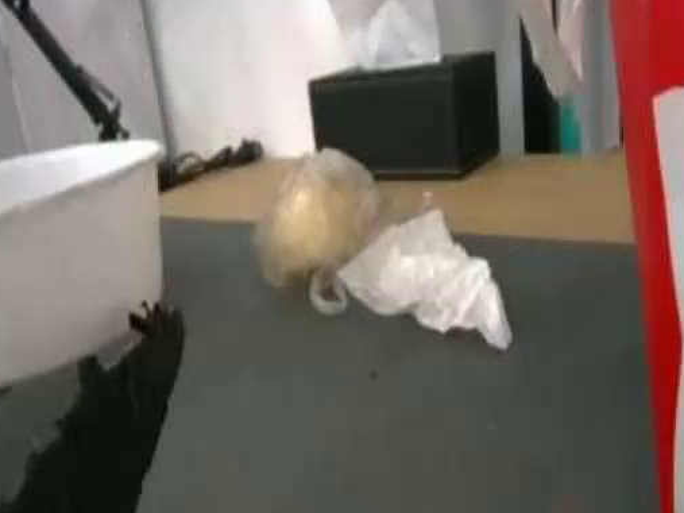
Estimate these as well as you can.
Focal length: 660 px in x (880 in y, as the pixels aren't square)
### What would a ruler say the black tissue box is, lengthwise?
227 mm

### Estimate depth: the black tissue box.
753 mm

